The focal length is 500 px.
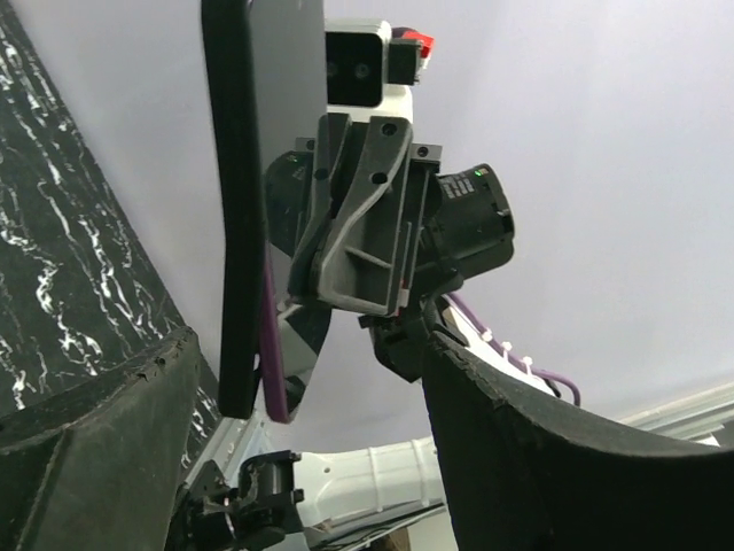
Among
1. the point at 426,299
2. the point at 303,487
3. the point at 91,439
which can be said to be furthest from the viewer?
the point at 303,487

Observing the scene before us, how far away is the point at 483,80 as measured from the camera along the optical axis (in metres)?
0.688

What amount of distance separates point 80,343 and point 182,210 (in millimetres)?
299

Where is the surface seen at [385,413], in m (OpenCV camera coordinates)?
(0.030, 0.233, 0.840)

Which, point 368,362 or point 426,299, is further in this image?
point 368,362

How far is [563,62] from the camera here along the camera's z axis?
2.218 feet

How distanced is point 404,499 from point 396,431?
320 millimetres

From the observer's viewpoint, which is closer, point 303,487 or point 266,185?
point 266,185

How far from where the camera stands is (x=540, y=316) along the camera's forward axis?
772 millimetres

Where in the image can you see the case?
(235, 207)

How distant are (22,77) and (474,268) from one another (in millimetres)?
634

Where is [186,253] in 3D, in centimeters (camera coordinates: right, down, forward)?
(-28.8, -3.6, 76.6)

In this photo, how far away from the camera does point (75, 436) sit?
6.9 centimetres

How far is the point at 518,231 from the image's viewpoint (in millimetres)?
737

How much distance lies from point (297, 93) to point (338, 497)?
461 mm

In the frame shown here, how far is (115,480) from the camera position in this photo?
0.083m

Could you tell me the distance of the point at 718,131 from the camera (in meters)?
0.689

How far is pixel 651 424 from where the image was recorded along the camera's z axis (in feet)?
2.611
